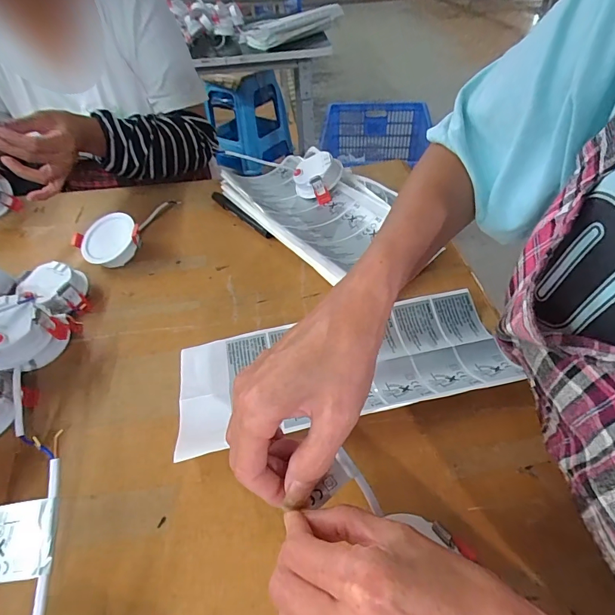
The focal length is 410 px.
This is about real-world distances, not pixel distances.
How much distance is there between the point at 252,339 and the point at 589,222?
288 millimetres

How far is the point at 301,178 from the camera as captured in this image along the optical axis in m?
0.557

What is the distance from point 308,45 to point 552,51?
1.333 metres

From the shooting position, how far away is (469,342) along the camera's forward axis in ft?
1.269

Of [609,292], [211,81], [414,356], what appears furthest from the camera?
[211,81]

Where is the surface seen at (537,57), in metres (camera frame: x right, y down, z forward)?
(0.138, -0.150, 0.244)

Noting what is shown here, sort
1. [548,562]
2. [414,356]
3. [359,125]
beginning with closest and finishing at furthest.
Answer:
[548,562] → [414,356] → [359,125]

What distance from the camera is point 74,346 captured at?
417 millimetres

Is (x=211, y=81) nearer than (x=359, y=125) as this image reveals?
Yes

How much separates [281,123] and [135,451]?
268.3cm

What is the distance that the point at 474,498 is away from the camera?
11.31 inches

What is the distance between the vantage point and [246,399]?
209 millimetres

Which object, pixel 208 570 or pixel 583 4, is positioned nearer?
pixel 583 4

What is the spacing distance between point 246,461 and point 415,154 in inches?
88.40

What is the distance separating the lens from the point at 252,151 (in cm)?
245.8

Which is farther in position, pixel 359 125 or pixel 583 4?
pixel 359 125

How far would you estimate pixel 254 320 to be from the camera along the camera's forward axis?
0.429 metres

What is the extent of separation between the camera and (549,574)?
24.9 cm

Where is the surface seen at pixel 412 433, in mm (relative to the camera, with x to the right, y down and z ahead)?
(84, 102, 327)

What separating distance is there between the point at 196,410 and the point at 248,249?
0.243 meters

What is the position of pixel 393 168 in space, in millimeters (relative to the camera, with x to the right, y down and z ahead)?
(142, -231, 673)

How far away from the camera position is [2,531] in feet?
0.795

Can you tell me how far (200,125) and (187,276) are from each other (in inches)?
14.39
